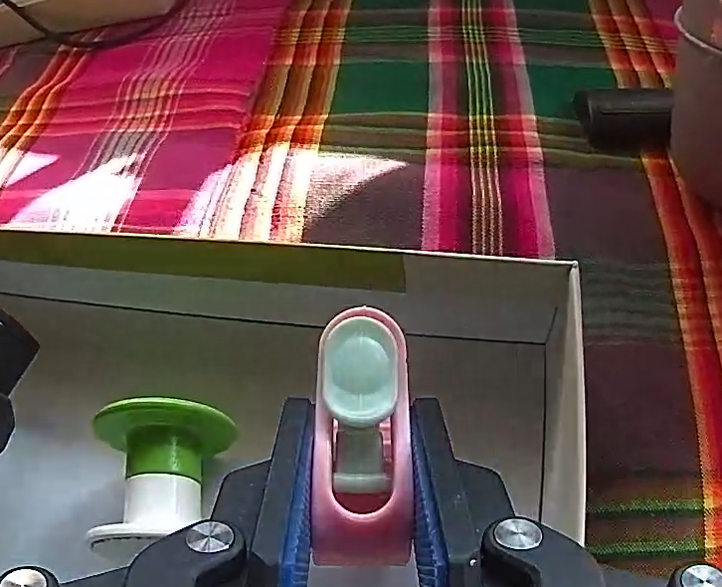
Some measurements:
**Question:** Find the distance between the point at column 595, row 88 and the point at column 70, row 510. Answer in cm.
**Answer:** That's roughly 22.8 centimeters.

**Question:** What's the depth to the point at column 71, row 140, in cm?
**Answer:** Maybe 23.0 centimeters.

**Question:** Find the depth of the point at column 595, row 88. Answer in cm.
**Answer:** Looks like 21.6 centimeters.

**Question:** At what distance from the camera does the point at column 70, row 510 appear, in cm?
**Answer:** Estimated at 14.1 centimeters.

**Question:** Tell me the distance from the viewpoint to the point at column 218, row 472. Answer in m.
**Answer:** 0.144 meters.

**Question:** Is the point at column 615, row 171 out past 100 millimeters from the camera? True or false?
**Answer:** true

